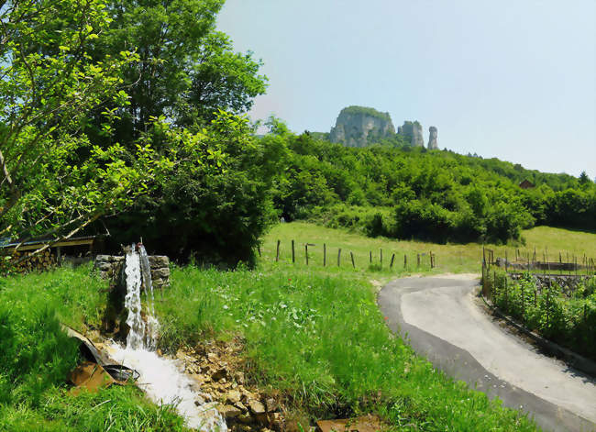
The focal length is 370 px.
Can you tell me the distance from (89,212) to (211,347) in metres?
3.99

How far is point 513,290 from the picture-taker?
15.3m

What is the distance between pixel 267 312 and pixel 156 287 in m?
3.01

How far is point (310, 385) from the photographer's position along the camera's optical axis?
6945 mm

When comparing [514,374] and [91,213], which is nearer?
[91,213]

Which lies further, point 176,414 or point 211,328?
point 211,328

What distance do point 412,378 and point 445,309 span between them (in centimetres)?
929

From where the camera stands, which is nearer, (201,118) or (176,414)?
(176,414)

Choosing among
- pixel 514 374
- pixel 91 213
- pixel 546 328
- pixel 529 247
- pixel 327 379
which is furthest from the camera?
pixel 529 247

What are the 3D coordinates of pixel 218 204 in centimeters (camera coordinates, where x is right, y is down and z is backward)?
(-394, -59, -1833)

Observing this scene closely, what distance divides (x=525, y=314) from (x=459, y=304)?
366cm

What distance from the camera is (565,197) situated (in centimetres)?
6869

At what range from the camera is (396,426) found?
6145 mm

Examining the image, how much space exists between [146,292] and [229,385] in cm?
349

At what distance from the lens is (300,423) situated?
623 cm

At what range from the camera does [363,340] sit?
9.36 metres

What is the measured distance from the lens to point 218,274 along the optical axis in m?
12.4

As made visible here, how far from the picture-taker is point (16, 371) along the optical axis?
215 inches

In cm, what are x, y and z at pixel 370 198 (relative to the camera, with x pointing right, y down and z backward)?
(1572, -376, -7950)

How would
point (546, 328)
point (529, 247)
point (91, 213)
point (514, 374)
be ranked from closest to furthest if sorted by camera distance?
point (91, 213)
point (514, 374)
point (546, 328)
point (529, 247)

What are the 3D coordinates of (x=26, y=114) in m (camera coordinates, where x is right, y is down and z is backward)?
(-3.16, -1.18, -4.28)

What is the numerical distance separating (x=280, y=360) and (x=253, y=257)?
46.8 feet

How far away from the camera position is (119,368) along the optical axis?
6238mm
